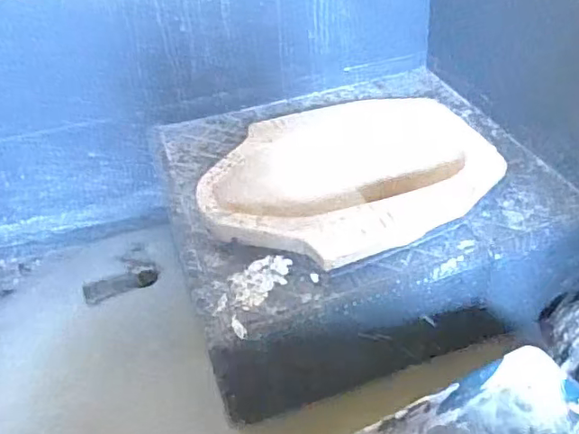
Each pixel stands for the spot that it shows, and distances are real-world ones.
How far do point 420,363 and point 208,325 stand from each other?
12.77 inches

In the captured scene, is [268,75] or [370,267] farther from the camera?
[268,75]

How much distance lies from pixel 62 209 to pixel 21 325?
261 millimetres

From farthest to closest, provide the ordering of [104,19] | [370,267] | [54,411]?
[104,19] → [54,411] → [370,267]

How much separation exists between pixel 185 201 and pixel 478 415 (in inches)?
23.19

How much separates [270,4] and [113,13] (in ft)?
0.956

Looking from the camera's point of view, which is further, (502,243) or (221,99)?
(221,99)

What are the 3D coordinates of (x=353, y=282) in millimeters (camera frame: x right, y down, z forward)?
(92, 93, 809)

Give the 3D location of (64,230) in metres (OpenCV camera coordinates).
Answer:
(-0.497, 0.031, 1.301)

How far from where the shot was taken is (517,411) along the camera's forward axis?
648mm

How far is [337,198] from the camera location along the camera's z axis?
1.076 m

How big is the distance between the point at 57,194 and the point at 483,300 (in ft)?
2.907

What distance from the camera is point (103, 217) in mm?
1268

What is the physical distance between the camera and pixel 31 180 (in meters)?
1.209

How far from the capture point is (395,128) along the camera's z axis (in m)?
1.093

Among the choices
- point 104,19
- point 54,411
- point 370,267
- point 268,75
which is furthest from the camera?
point 268,75

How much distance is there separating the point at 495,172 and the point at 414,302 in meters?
0.260

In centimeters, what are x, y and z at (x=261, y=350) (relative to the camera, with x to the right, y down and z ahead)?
(-3.6, 18.0, 77.1)

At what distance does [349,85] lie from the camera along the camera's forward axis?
126.0 cm

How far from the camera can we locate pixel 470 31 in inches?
42.91

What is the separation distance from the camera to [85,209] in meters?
1.261

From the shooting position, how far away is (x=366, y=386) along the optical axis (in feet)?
2.798

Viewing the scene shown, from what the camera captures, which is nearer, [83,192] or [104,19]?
[104,19]
